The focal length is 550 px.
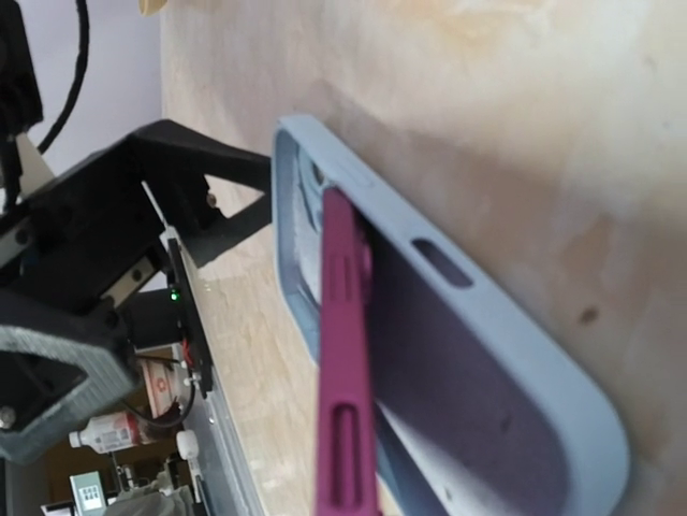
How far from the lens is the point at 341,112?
165mm

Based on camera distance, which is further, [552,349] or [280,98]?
[280,98]

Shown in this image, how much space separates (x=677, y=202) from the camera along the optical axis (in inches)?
2.70

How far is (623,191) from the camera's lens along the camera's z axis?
77mm

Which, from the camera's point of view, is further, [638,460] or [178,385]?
[178,385]

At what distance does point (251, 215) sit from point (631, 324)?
0.543 feet

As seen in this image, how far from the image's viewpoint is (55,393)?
0.168 m

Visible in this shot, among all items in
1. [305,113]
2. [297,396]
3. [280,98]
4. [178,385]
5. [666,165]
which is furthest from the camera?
[178,385]

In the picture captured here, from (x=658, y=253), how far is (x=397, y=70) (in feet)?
0.265

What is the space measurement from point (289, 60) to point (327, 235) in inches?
4.40

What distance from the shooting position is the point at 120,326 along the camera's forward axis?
0.215 metres

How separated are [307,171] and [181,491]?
117.55 inches

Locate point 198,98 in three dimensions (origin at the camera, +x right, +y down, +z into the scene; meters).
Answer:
(-0.102, -0.116, 0.384)

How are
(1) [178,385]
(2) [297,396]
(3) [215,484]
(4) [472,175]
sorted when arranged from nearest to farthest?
(4) [472,175] → (2) [297,396] → (3) [215,484] → (1) [178,385]

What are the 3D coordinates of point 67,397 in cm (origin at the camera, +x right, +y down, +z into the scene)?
(-7.6, 3.9, 14.2)

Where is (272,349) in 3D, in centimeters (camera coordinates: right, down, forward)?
(-3.5, 4.9, 28.9)

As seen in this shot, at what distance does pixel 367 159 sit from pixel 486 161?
0.053m

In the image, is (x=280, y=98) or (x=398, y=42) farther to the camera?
(x=280, y=98)

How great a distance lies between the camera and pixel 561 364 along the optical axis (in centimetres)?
8.6

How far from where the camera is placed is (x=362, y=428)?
6.8 centimetres

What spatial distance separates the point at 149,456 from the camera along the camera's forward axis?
15.589 ft

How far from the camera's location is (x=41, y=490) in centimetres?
526.6
